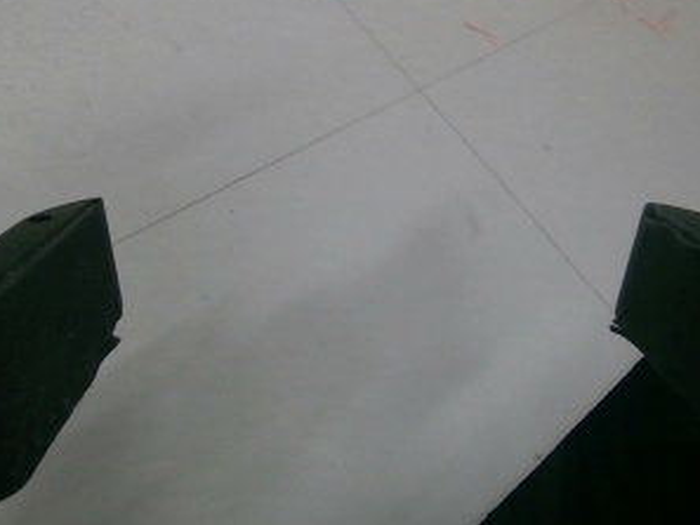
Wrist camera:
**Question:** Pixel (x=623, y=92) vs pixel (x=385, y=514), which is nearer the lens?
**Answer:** pixel (x=385, y=514)

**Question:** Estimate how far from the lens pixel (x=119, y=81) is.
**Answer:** 0.149m

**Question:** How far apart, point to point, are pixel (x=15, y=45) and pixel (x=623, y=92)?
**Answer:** 0.208m

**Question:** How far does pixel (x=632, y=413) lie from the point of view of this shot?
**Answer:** 0.142m

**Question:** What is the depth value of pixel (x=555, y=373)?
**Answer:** 0.143m

